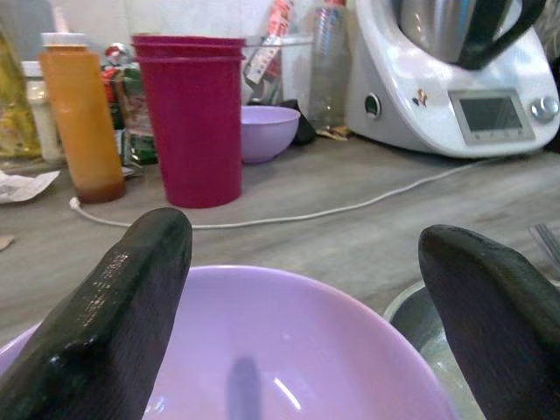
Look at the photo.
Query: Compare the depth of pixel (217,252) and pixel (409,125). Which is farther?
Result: pixel (409,125)
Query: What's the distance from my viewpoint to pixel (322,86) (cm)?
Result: 65.5 centimetres
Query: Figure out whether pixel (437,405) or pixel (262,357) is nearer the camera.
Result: pixel (437,405)
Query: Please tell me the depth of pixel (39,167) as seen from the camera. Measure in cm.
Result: 47.2 centimetres
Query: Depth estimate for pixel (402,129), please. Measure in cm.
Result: 50.4 centimetres
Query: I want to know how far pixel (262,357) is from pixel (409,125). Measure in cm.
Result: 41.3 centimetres
